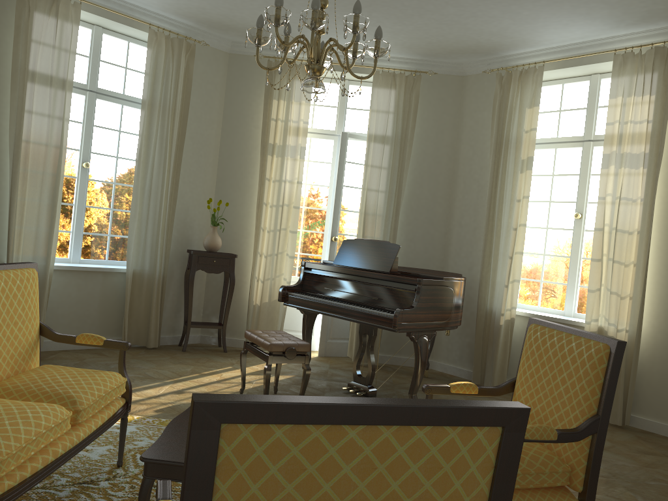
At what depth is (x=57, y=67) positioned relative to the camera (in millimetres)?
5464

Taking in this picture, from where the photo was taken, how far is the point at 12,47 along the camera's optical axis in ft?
17.5

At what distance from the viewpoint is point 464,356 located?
6.58 metres

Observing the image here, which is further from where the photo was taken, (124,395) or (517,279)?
(517,279)

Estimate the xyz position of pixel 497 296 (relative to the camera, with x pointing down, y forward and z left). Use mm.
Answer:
(488, 6139, -1734)

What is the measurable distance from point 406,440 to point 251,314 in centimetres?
581

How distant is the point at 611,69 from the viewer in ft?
19.1

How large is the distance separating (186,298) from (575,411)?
4.93 m

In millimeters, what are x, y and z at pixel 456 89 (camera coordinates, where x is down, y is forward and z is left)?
(-1901, 6839, -1454)

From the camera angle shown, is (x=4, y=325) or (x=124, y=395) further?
(x=124, y=395)

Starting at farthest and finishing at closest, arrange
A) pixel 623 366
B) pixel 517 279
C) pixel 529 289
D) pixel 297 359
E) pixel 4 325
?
1. pixel 529 289
2. pixel 517 279
3. pixel 623 366
4. pixel 297 359
5. pixel 4 325

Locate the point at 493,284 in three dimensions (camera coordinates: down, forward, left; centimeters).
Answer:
(36, 622, -171)

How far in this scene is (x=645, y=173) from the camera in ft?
16.9

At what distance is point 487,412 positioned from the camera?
113cm

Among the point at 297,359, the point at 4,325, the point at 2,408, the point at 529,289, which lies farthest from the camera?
the point at 529,289

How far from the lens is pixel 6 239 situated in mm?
5443

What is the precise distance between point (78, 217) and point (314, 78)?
14.1ft

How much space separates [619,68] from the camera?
17.6 ft

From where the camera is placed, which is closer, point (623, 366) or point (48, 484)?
point (48, 484)

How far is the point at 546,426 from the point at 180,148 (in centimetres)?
512

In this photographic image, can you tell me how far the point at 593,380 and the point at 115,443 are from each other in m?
2.75

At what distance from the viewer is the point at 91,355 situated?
5776mm

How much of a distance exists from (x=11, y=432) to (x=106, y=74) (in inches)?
198
